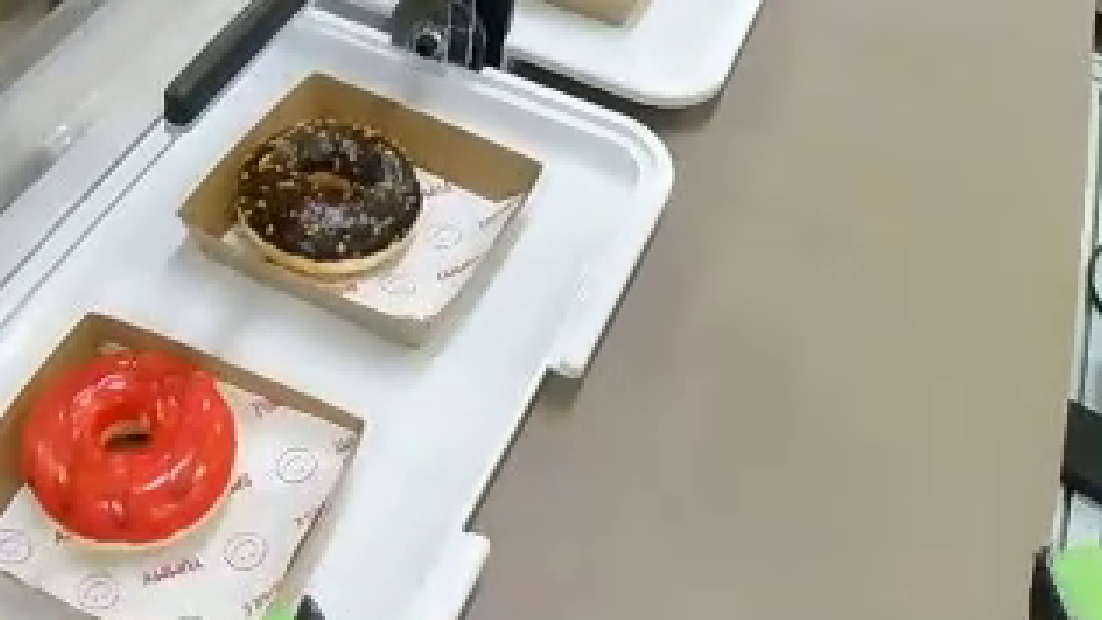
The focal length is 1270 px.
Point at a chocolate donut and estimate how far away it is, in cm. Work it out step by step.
Position in the image: (330, 197)
Opposite edges: (236, 197), (421, 197)
Size in pixels = 421 - 236 = 185 px
Real size: about 9.2 cm
Depth = focal length * real size / size in pixels = 1270 * 9.2 / 185 = 63.2 cm
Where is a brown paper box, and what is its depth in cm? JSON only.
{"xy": [446, 148], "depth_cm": 66.7}
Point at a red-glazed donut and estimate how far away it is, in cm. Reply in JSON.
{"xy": [127, 436], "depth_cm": 50.7}
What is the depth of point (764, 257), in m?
0.68
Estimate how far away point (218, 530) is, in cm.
51.1
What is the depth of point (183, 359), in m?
0.54
